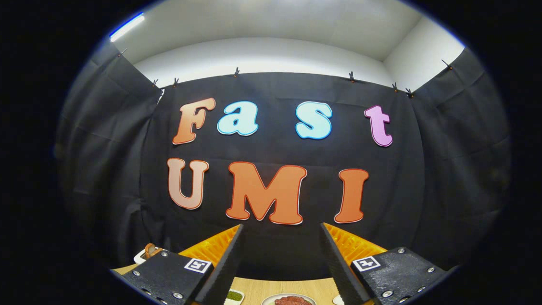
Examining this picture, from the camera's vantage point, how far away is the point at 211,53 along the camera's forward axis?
1.047 meters

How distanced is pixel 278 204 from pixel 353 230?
40.2 cm

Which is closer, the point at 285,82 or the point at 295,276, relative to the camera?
the point at 295,276

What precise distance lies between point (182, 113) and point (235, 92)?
368 mm

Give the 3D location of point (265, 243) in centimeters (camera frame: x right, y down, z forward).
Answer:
(-3.4, 49.2, 63.0)

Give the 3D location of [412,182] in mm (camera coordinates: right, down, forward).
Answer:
(769, 173, 583)

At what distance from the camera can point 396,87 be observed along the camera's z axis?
741 millimetres

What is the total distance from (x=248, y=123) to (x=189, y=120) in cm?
38.1

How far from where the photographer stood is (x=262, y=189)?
68.8 centimetres

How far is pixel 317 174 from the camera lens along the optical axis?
674 mm

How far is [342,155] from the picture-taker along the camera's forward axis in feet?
2.234

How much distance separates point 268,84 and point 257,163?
53.1cm

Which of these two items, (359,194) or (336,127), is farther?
(336,127)

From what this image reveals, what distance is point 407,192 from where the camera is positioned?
1.902 feet

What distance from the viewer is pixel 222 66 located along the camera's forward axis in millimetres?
978

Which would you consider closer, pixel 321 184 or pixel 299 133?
pixel 321 184

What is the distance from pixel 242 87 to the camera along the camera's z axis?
85.7cm
